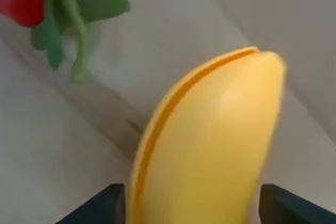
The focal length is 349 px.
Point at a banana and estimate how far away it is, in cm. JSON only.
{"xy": [196, 200], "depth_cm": 9.3}
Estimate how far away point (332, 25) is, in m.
0.106
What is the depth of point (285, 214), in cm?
9.1
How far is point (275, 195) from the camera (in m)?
0.098
